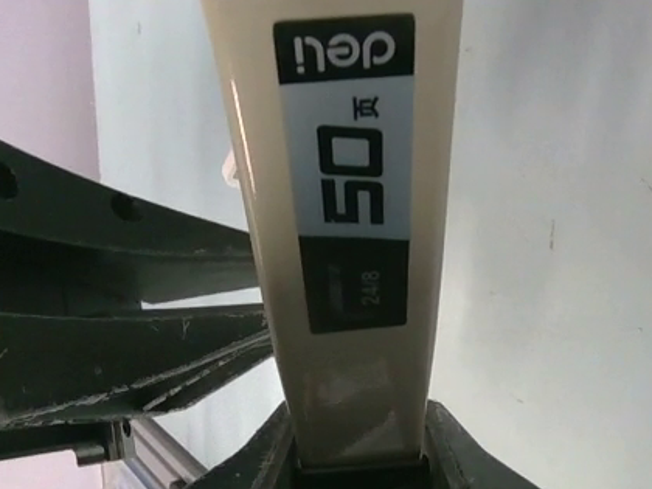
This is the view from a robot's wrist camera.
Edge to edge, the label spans 1.5 cm.
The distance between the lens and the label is 6.8 cm.
